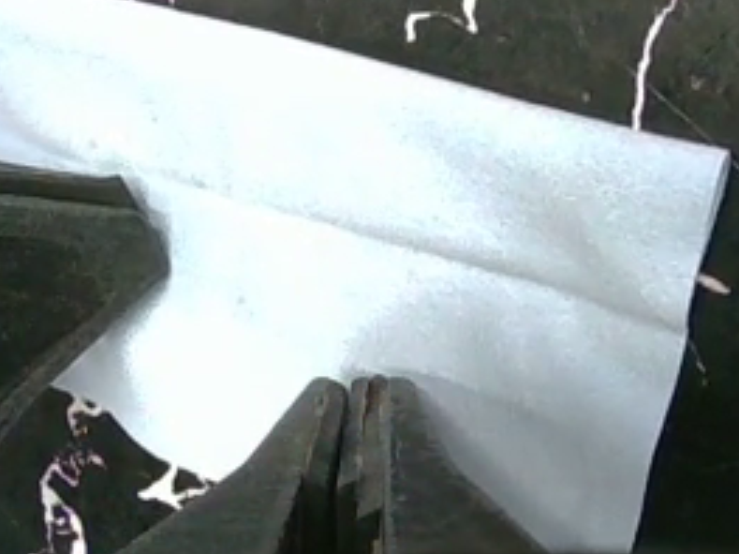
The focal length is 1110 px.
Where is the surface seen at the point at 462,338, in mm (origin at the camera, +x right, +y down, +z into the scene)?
(12, 8, 146)

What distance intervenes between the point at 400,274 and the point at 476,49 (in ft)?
0.102

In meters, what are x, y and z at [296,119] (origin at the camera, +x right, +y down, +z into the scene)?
(-0.010, -0.021, 0.149)

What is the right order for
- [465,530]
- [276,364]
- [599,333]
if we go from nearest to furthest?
1. [465,530]
2. [599,333]
3. [276,364]

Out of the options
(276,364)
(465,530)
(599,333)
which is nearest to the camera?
(465,530)

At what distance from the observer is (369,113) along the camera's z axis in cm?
14.4

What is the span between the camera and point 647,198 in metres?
0.130

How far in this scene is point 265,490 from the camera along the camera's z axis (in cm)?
10.0

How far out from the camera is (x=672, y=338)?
13.3 centimetres

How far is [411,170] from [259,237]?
0.027 metres

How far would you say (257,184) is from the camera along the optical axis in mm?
155

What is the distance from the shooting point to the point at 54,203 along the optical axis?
0.485 ft

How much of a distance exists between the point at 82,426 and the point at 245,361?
39mm

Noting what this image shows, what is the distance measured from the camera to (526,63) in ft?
0.448

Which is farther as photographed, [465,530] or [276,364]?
[276,364]

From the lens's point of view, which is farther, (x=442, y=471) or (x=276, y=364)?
(x=276, y=364)

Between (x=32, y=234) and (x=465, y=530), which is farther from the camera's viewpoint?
(x=32, y=234)

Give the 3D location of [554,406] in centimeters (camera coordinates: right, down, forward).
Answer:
(2.4, 1.7, 14.1)

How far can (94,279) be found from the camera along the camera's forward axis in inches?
6.15

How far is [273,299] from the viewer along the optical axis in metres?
0.159

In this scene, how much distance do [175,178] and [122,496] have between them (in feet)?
0.185

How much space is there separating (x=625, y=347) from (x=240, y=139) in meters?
0.059

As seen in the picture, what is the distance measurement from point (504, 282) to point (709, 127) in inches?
1.26
